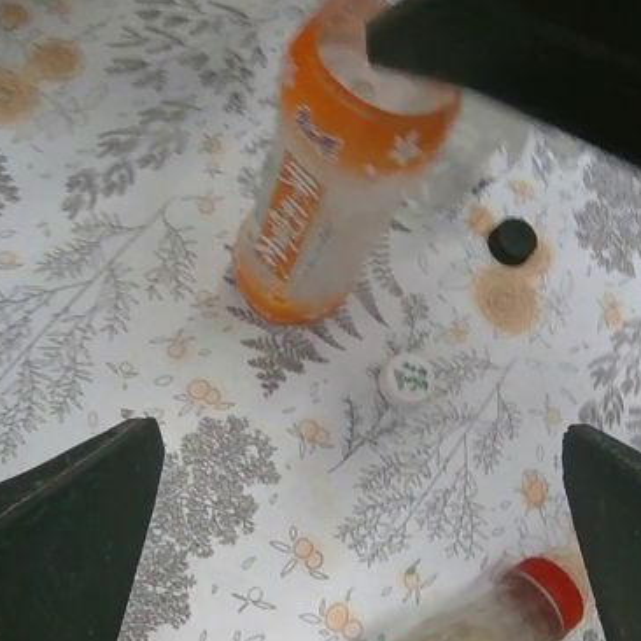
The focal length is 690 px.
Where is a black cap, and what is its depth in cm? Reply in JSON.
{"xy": [514, 242], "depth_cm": 43.3}
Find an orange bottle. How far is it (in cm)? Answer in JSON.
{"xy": [363, 128], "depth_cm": 22.5}
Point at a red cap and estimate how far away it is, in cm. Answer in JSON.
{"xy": [542, 571], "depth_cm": 33.6}
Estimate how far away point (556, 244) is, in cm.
45.6
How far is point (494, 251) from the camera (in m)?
0.435
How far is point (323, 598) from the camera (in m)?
0.335
